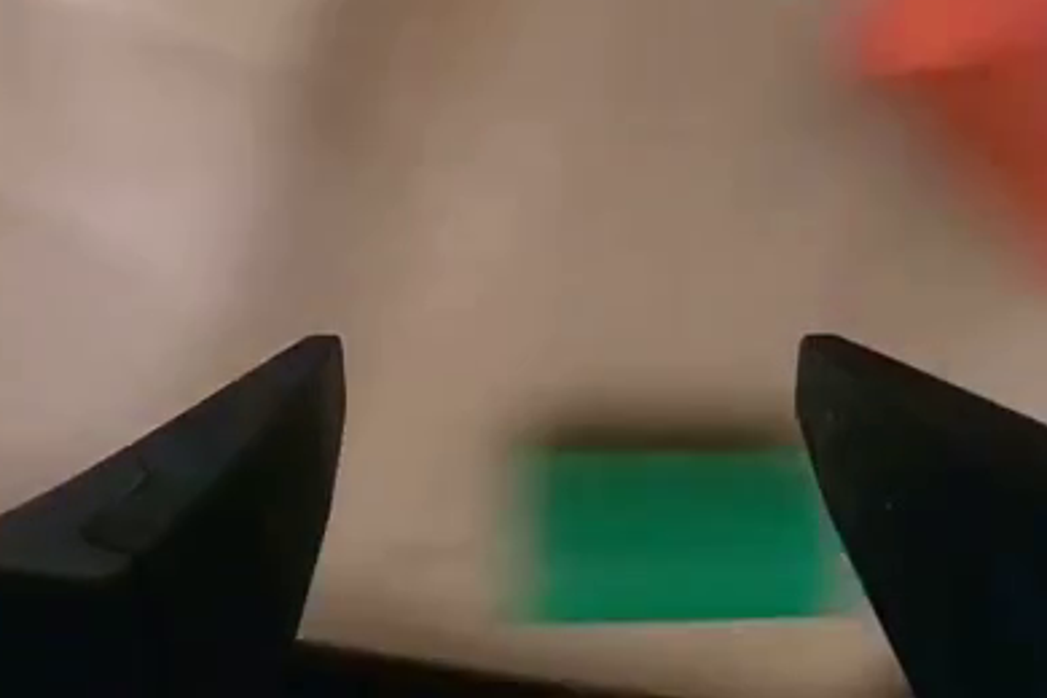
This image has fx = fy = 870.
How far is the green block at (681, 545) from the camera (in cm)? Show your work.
True size ~ 2.8 cm
Opposite edges: (681, 452), (681, 618)
Size in pixels = 618 - 452 = 166 px
Distance from the camera = focal length * true size / size in pixels = 870 * 2.8 / 166 = 14.7 cm
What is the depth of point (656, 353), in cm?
15.0
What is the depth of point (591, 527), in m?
0.150
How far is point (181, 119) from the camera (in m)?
0.124
